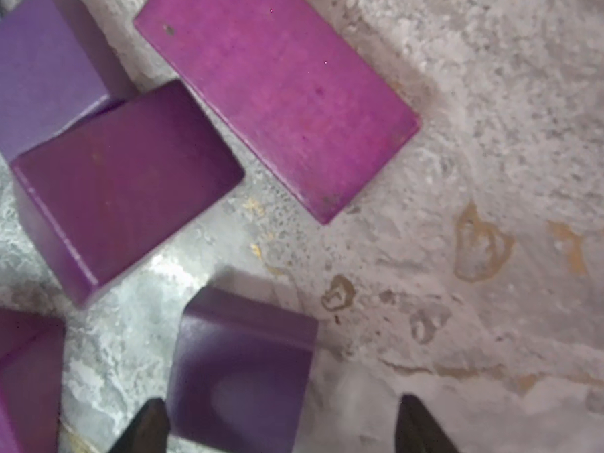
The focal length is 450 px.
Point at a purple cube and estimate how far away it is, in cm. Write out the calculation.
Pixel: (242, 376)
Endpoints: (172, 359), (305, 393)
Size in pixels = √((305 - 172)² + (393 - 359)²) = 137 px
True size ≈ 3.1 cm
Depth = focal length · true size / size in pixels = 450 · 3.1 / 137 = 10.2 cm
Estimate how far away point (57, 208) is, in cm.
8.9
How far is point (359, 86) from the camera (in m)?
0.09
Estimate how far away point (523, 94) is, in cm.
10.0
